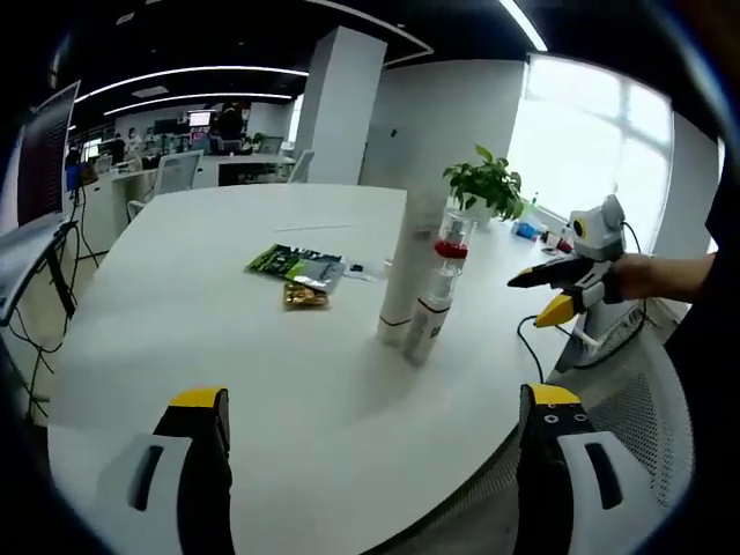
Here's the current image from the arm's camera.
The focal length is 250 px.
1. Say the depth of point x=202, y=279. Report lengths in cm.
About 32.8 cm.
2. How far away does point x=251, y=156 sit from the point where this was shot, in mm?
2302 mm, roughly.
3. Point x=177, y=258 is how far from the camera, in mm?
About 358 mm from the camera.
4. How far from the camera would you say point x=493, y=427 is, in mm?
The depth is 204 mm.
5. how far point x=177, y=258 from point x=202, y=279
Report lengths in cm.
Best guess: 11.3 cm.
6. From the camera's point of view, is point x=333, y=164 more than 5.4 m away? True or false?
False
